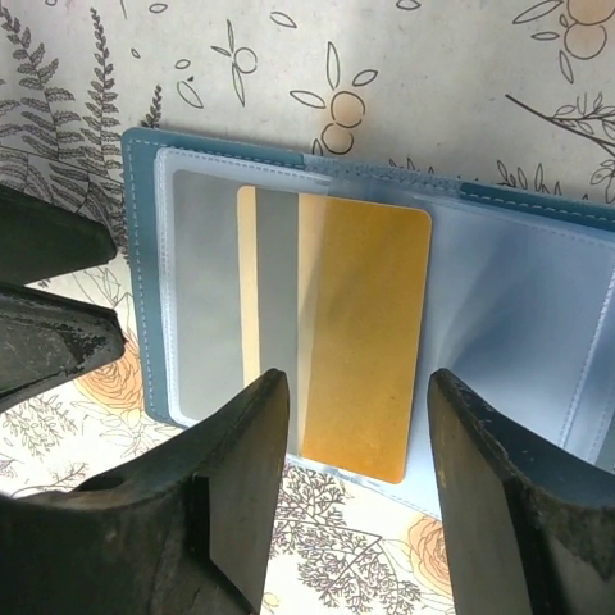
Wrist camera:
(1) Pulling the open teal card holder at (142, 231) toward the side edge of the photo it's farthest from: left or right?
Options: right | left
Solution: right
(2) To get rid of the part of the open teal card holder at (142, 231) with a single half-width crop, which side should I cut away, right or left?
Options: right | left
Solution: left
